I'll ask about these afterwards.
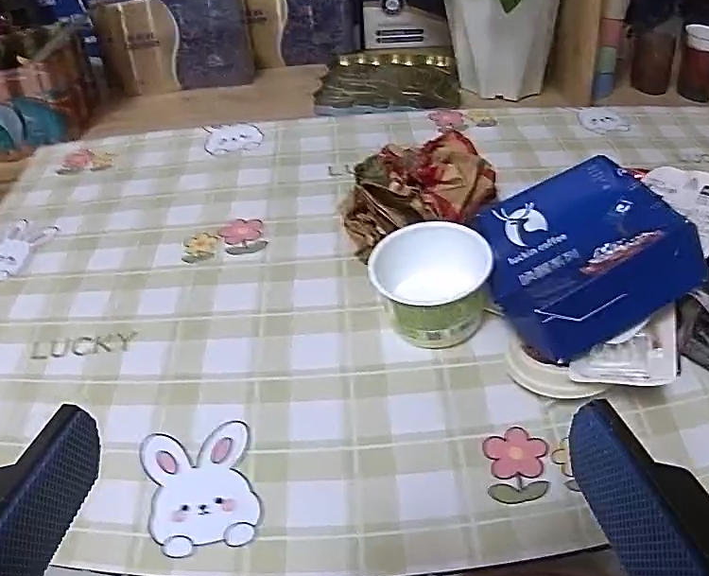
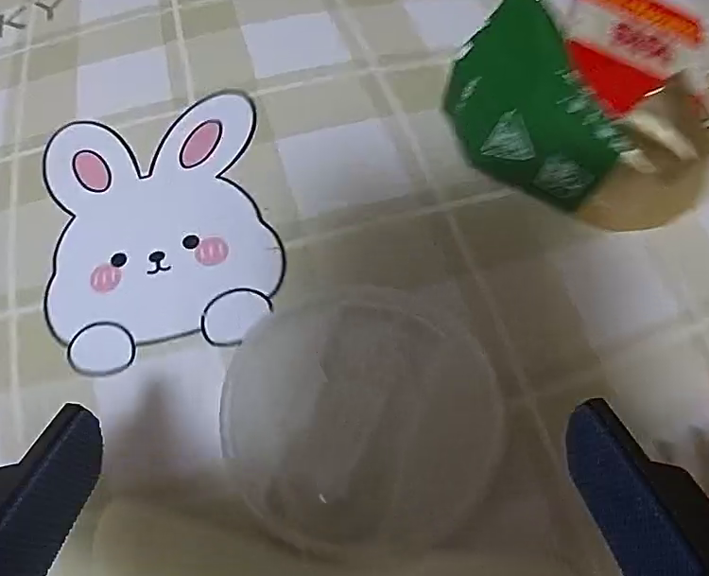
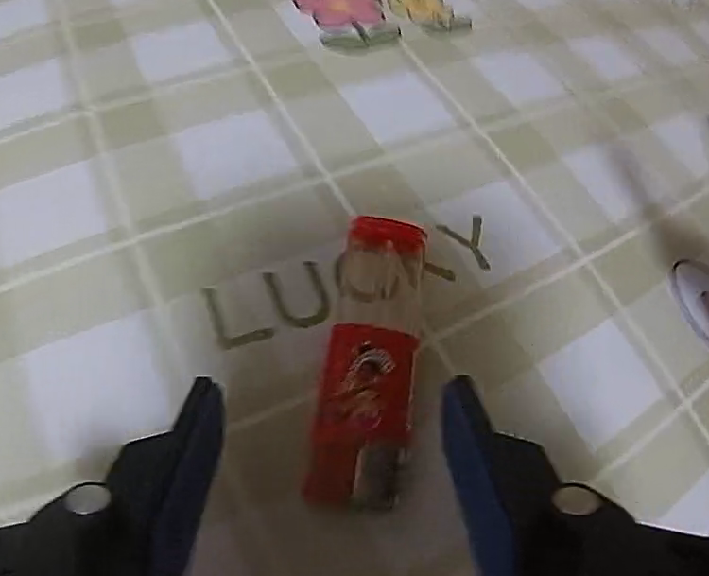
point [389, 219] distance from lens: 17.1 centimeters
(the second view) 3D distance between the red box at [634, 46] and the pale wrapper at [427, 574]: 18.2 centimeters
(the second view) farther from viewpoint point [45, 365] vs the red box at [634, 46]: The red box at [634, 46]
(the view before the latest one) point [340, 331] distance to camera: 15.1 centimeters
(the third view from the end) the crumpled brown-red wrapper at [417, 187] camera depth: 50.0 centimeters
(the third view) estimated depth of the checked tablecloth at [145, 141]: 18.4 centimeters
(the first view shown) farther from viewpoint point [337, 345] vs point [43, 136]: Point [43, 136]
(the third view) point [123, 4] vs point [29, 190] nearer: Point [29, 190]
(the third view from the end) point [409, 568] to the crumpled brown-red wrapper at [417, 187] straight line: 31.7 centimeters
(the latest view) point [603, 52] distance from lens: 26.2 centimeters
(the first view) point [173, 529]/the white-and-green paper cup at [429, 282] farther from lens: The white-and-green paper cup at [429, 282]
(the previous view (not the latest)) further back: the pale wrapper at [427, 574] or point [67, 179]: Point [67, 179]
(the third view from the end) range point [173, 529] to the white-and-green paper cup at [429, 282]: 25.1 centimeters
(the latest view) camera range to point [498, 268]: 18.0 centimeters
